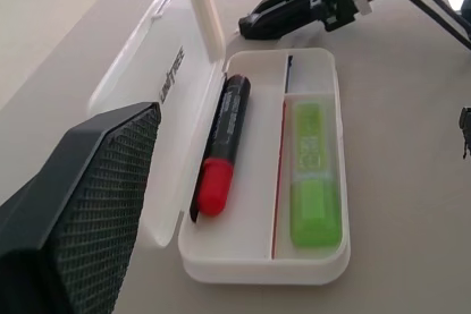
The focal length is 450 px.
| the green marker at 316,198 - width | 3 cm. |
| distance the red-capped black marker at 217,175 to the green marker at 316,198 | 6 cm. |
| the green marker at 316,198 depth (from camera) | 26 cm. |
